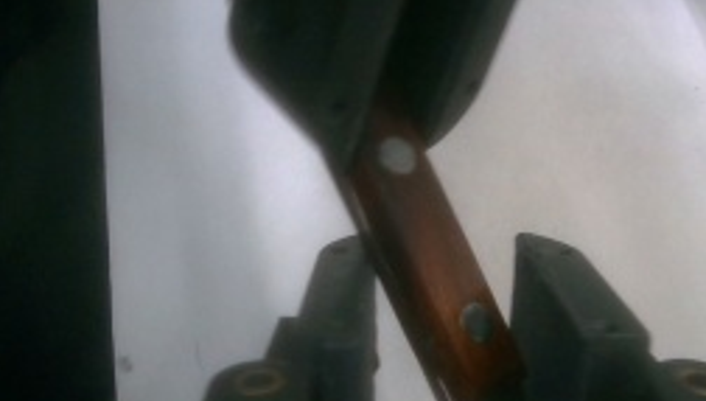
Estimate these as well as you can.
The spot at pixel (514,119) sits 185 millimetres from the camera.
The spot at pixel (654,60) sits 219 millimetres from the camera.
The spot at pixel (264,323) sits 135 millimetres from the camera.
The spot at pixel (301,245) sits 147 millimetres from the camera.
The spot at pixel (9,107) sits 195 millimetres from the camera.
